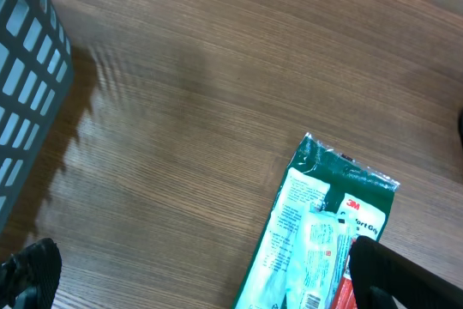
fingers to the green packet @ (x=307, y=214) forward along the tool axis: 16.1 centimeters.
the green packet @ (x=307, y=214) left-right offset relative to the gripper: Right by 10.6 centimeters.
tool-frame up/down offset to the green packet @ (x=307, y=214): Down by 11.0 centimeters.
